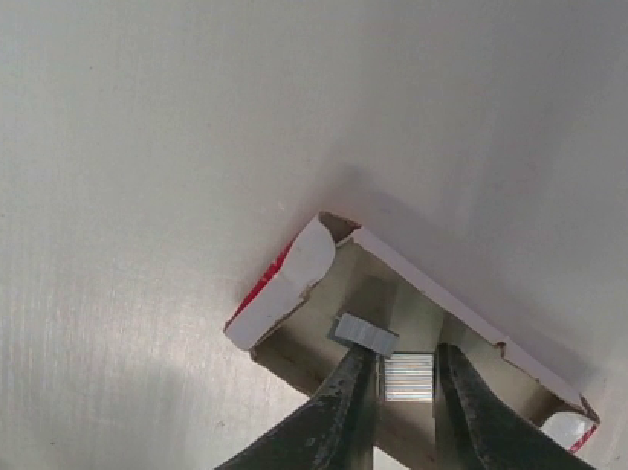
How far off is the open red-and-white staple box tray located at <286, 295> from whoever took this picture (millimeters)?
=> 143mm
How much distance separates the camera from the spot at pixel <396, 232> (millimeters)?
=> 140mm
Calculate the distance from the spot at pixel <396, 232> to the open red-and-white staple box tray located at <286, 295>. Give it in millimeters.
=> 27mm
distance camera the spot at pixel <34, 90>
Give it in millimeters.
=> 143mm
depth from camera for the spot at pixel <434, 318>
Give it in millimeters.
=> 143mm
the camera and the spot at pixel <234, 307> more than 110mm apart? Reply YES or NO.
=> YES
